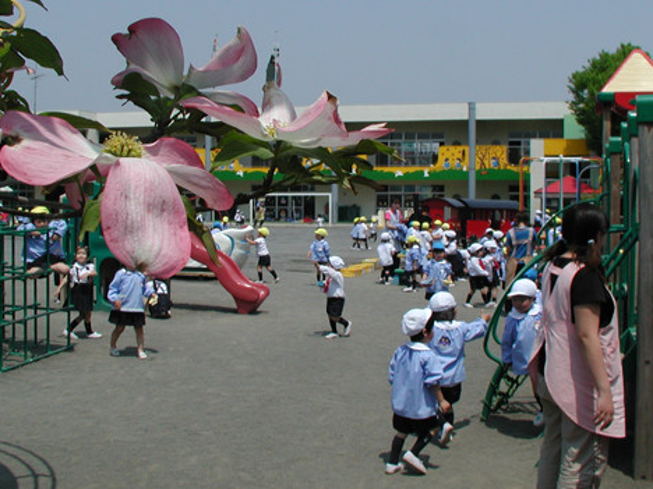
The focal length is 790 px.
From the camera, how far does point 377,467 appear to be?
5.66m

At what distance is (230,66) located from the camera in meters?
1.29

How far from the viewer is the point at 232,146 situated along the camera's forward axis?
1141mm

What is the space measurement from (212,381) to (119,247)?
756 cm

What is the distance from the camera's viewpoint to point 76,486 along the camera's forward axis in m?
5.20

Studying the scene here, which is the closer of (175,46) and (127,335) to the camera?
(175,46)

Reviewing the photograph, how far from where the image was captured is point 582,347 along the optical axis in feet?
10.8

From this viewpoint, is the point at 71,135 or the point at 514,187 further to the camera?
the point at 514,187

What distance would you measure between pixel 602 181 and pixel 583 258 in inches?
365

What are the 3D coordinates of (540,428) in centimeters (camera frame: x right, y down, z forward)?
(178, 153, 651)

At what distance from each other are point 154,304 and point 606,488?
27.5 ft

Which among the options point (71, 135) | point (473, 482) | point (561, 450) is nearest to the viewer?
point (71, 135)

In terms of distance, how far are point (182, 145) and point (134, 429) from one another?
5.84 meters

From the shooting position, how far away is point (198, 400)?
7426 millimetres

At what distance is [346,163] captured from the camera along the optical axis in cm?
125

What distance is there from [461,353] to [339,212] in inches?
1631

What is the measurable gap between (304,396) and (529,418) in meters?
2.12

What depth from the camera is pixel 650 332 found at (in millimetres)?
5012

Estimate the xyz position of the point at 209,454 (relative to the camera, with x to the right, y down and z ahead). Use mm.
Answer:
(-866, 1566, 5843)

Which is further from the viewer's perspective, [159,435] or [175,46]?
[159,435]

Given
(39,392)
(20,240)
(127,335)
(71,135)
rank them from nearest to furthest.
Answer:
(71,135) < (39,392) < (127,335) < (20,240)

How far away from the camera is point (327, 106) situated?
1.09m

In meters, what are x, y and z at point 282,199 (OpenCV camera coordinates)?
(-2.73, -2.77, 48.76)
